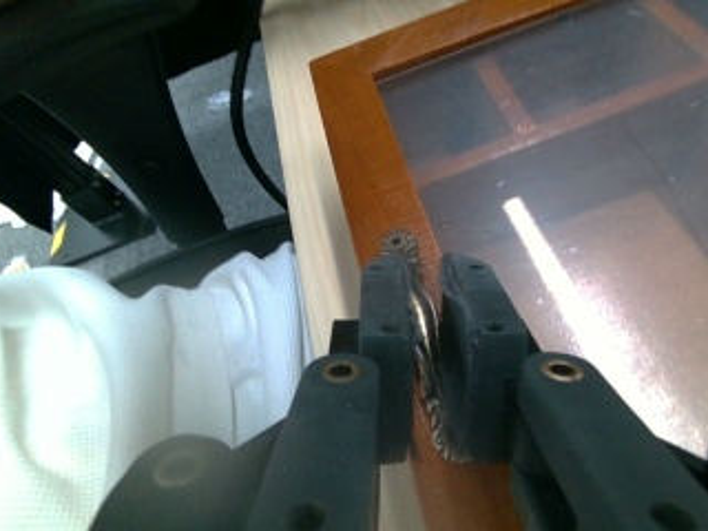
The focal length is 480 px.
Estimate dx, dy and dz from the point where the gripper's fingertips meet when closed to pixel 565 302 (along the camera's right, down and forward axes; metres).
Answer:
(0.060, 0.007, 0.055)

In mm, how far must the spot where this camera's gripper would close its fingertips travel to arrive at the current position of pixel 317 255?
124

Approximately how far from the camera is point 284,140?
28.4 cm

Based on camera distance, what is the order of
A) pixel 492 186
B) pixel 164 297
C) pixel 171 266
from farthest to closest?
pixel 171 266 > pixel 164 297 > pixel 492 186

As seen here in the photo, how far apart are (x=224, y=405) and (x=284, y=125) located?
168mm

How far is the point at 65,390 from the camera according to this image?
251mm

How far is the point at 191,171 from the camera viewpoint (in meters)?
0.455

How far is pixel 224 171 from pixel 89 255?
461mm

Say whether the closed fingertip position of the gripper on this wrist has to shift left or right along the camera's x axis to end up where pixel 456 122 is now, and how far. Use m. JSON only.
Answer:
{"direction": "right", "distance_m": 0.031}

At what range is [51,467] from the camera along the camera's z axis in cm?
22.3

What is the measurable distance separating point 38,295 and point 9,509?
5.20 inches

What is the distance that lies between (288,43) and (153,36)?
0.313 ft

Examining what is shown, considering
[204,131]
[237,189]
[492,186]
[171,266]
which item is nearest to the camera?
[492,186]

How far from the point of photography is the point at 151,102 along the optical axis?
0.385m

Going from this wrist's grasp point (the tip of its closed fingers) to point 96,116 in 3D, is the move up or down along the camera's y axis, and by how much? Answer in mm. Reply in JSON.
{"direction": "up", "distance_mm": 121}

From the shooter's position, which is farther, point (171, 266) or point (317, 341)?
point (171, 266)

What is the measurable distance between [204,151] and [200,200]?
1.143m

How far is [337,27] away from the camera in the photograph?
33.2 centimetres

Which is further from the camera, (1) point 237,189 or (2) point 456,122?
(1) point 237,189

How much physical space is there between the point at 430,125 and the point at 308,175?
7.7 centimetres

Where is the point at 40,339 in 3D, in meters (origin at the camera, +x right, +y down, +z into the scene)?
(-0.172, 0.041, 0.273)

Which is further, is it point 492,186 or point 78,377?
point 78,377

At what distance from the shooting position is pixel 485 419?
0.279ft

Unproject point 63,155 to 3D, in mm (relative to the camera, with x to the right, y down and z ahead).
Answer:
(-783, -296, 1334)

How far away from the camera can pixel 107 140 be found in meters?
0.400

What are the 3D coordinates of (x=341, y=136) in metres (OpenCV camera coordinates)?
(-0.005, -0.054, 0.203)

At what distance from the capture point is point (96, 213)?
1486 mm
